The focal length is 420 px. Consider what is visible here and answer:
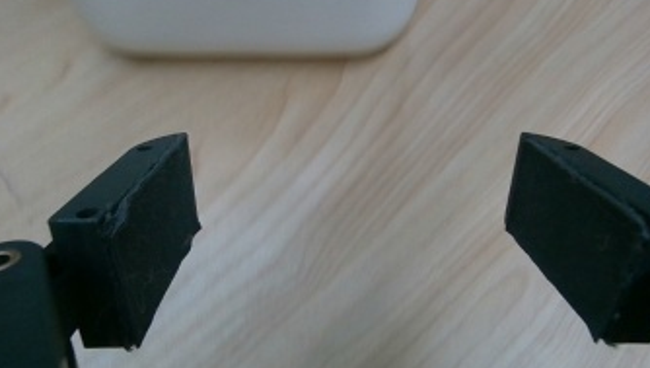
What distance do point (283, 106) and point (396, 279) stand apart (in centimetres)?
9.6

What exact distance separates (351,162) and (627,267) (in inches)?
4.86

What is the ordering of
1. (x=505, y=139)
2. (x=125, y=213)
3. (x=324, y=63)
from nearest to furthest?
(x=125, y=213) < (x=505, y=139) < (x=324, y=63)

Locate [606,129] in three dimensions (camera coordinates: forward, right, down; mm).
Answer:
(186, 126, -24)

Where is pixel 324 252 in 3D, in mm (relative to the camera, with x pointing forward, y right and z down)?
(162, 0, 26)

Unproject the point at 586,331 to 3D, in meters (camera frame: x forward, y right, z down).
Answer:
(0.144, 0.089, 0.050)

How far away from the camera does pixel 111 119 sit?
7.87 inches

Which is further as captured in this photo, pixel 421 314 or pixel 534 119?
pixel 534 119

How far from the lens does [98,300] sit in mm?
73

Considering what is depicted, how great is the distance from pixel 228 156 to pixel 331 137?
4.7cm

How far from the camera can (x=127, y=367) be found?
145 millimetres

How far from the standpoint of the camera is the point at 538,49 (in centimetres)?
21.3

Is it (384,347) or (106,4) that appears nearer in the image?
(384,347)

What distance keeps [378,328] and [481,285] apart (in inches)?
1.61

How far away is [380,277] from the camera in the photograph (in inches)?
6.16

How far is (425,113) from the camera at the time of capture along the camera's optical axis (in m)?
0.194

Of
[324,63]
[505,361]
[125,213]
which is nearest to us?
[125,213]

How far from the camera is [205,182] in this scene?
0.592ft

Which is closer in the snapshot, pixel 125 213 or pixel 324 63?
pixel 125 213

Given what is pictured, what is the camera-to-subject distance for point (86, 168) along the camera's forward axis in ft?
0.611

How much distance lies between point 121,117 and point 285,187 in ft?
0.296

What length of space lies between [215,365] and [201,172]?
3.11 inches

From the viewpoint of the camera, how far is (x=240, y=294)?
0.510ft
